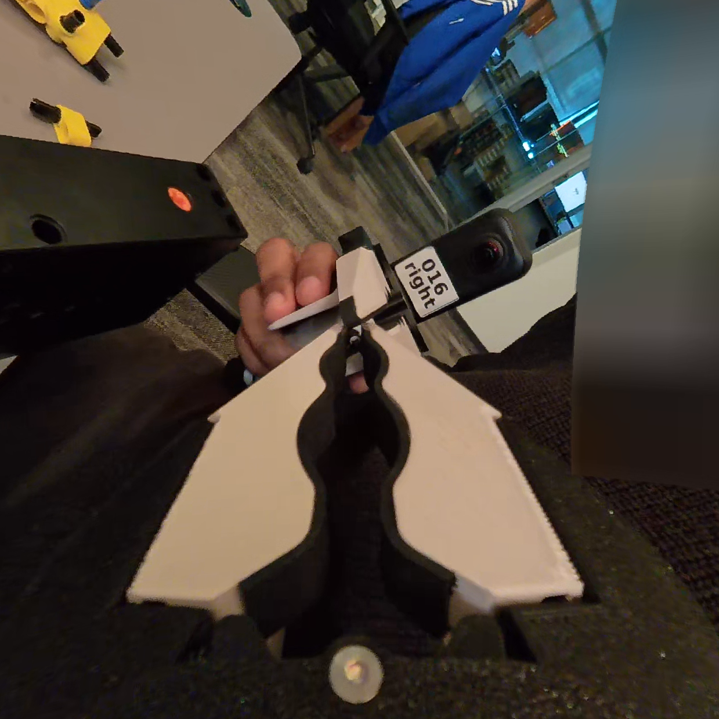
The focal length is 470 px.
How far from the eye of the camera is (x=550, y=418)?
0.817 ft

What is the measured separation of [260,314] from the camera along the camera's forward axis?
0.845ft

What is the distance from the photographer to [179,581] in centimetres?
6.4

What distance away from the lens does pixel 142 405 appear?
0.27m

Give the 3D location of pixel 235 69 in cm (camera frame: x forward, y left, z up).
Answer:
(31.7, 8.2, 19.1)

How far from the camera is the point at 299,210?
1.97 m

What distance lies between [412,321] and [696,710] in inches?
8.95

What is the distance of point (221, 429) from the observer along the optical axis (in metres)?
0.09

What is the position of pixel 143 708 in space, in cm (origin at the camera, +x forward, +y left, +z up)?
(4.7, 2.3, -3.7)

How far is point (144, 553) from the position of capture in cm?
6.8

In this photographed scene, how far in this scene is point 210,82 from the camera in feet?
0.92

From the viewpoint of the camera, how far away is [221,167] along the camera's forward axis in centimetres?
162.1

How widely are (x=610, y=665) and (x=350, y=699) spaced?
32mm

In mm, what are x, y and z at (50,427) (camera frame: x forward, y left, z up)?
(221, 147, -33)
